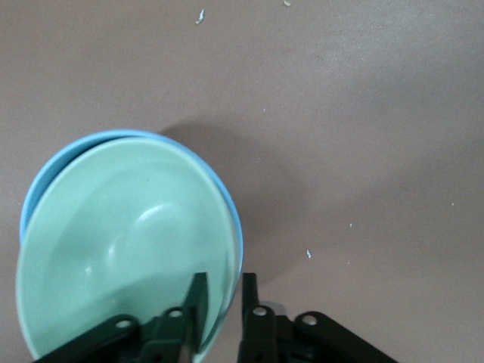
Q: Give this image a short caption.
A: Nested bowls at a robot gripper
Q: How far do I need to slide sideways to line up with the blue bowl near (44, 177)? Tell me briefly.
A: Roughly 4.0 inches left.
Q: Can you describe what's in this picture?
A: A black gripper is at the edge of a pale green bowl nested in a blue one, on a plain greyish-brown surface with a few tiny white specks.
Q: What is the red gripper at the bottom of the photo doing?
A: The gripper is black, not red, and its fingers are at the rim of the stacked bowls.
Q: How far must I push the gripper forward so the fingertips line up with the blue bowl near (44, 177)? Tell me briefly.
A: Roughly 0.4 inches ahead of the tips.
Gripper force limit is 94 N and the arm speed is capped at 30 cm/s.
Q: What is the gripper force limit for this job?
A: 94 N
